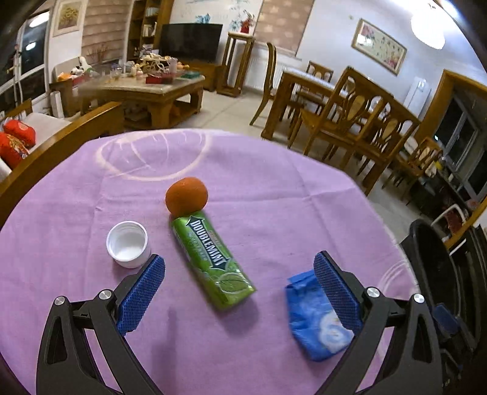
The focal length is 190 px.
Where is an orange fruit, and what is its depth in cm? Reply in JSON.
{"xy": [186, 196], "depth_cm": 14.1}
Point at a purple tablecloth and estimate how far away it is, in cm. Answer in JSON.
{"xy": [274, 188], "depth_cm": 21.4}
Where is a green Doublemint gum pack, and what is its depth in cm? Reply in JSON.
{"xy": [211, 258], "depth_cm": 12.6}
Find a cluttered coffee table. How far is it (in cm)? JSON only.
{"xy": [143, 88], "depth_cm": 115.6}
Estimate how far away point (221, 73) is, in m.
2.505
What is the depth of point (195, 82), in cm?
153.5
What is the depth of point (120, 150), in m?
0.205
